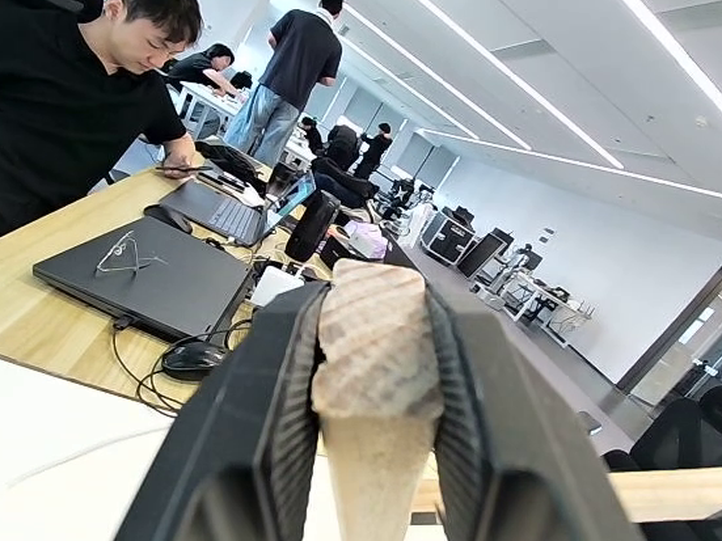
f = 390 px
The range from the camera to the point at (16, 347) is 17.4 inches.
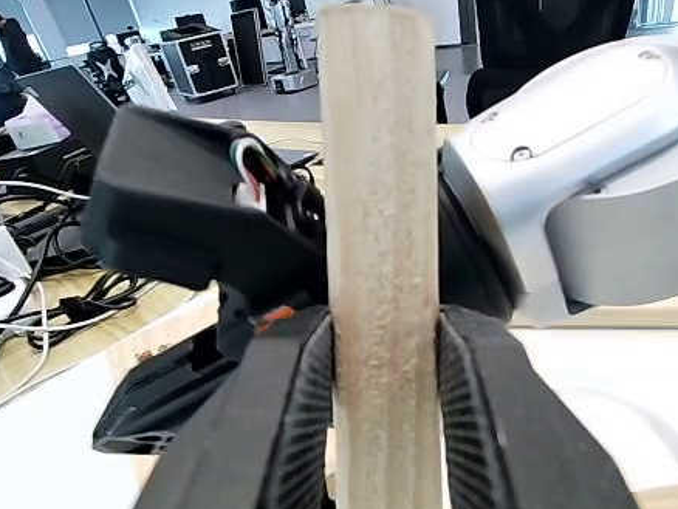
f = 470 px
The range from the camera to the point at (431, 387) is 3.6 inches.
